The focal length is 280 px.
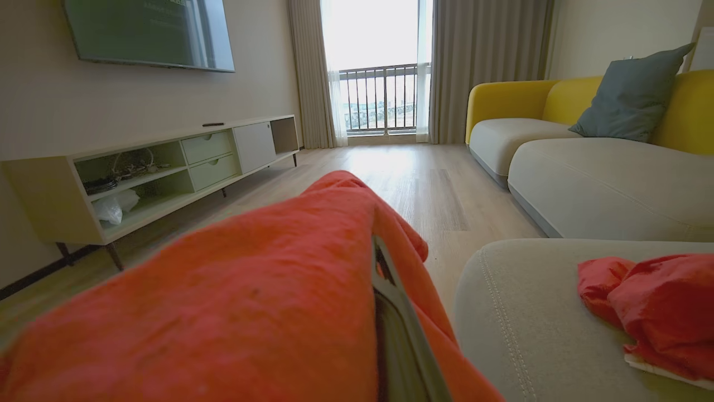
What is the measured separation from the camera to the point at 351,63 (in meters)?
3.390

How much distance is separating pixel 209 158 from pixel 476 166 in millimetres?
1908

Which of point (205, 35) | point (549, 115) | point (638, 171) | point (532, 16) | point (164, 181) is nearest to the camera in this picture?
point (638, 171)

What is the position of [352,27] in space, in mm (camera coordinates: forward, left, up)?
(3240, 46, 2045)

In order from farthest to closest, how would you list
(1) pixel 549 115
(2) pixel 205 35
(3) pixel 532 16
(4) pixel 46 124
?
(3) pixel 532 16 > (1) pixel 549 115 > (2) pixel 205 35 > (4) pixel 46 124

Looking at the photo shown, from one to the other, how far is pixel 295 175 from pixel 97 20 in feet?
4.874

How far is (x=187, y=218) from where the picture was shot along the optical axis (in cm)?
163.8

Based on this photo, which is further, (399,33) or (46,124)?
(399,33)

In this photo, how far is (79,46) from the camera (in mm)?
1140

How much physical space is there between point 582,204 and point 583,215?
36 millimetres

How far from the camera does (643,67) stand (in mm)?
1174

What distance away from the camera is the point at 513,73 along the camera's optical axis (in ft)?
9.868

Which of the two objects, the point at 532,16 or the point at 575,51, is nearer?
the point at 575,51

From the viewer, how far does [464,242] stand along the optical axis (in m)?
1.156

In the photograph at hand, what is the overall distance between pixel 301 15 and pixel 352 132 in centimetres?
143.3

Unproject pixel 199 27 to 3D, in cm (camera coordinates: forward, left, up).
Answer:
(178.0, 102.4, 114.0)

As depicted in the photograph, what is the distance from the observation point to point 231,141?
173.3 cm

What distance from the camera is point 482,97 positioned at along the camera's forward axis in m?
2.460

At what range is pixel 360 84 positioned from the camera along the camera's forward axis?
3457 mm

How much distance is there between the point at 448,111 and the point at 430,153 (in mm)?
779

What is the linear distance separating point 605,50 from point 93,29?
3118 millimetres

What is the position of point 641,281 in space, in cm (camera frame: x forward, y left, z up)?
(24.1, -25.9, -7.3)
